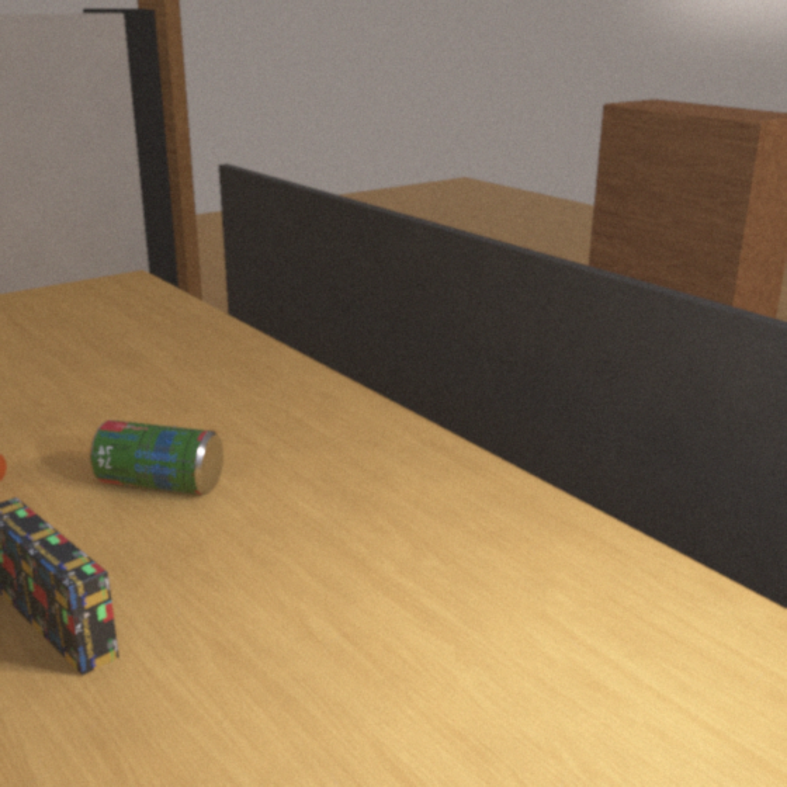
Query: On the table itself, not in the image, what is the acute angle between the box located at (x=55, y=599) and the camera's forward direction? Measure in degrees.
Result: 45
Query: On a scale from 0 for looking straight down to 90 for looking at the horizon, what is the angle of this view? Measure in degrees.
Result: 67
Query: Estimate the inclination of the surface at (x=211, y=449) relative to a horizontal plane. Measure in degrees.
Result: 88
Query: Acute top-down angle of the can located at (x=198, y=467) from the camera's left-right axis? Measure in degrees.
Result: 13
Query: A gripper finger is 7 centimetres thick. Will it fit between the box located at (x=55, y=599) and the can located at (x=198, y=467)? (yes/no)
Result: yes
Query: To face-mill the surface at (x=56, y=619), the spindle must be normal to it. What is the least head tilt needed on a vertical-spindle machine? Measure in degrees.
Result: 90
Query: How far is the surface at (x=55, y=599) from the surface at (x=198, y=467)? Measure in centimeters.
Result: 25
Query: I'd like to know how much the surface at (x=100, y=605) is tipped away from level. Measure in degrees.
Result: 90
